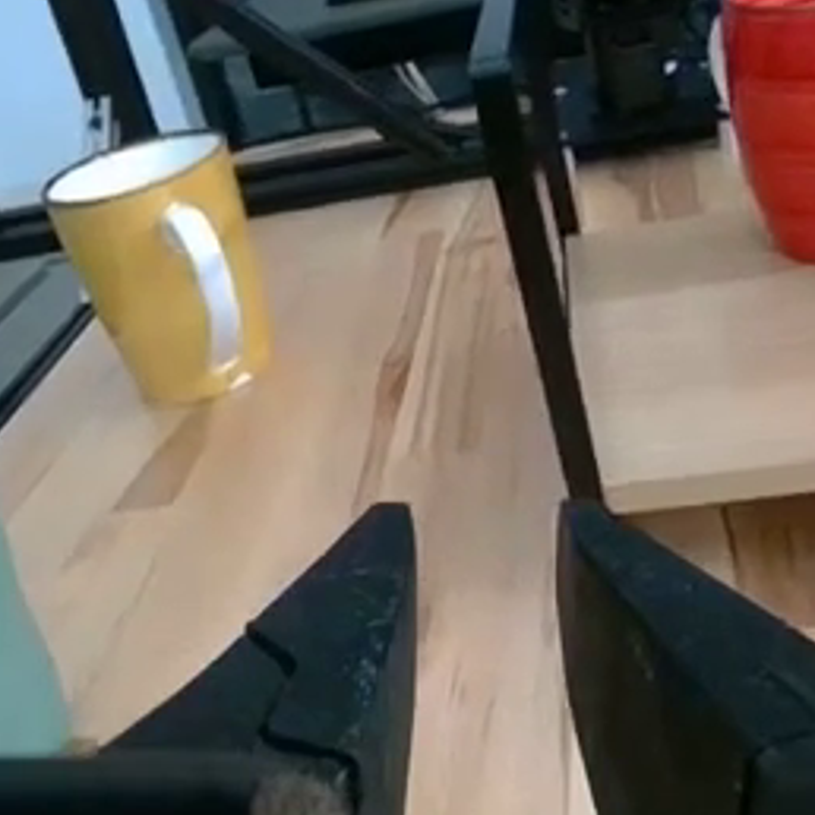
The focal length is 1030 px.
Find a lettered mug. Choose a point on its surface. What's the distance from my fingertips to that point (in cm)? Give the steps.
Where the fingertips would meet: pixel (494, 546), depth ~ 10.9 cm
Lettered mug: pixel (146, 203), depth ~ 46.4 cm
Ahead = object depth - fingertip depth = 46.4 - 10.9 = 35.5 cm
Right of the fingertips ~ -12.2 cm
Down from the fingertips ~ -9.4 cm
Total distance = sqrt(ahead**2 + right**2 + down**2) = sqrt(35.5**2 + (-12.2)**2 + (-9.4)**2) = 38.7 cm
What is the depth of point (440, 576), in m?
0.371
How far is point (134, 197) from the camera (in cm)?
46.2
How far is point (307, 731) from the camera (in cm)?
6.0
